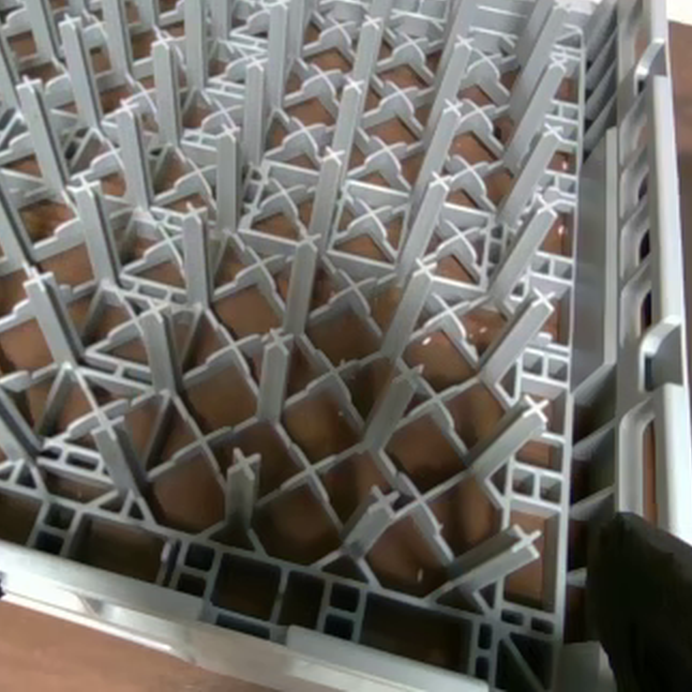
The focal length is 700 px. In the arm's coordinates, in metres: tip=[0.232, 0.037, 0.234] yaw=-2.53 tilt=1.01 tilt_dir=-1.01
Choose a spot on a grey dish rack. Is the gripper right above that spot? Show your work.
Grey dish rack: pixel (637, 243)
Spot straight below the gripper: (238, 654)
Offset right in the picture ≈ 0.193 m
Offset up in the picture ≈ 0.187 m
Picture right, in the arm's axes = (cos(yaw), sin(yaw)) = (cos(-2.53), sin(-2.53)) = (-0.819, -0.574)
Picture up, in the arm's axes = (-sin(yaw), cos(yaw)) = (0.574, -0.819)
Move = offset right × picture right + offset up × picture up = 0.193 × (-0.819, -0.574) + 0.187 × (0.574, -0.819) = (-0.051, -0.264) m
Target = tip + move = (0.232, 0.037) + (-0.051, -0.264) = (0.181, -0.227) m
Distance to move = √((-0.051)² + (-0.264)²) = 0.269 m
Lined up (within 0.02 m)? 0.269 ≥ 0.02, so no
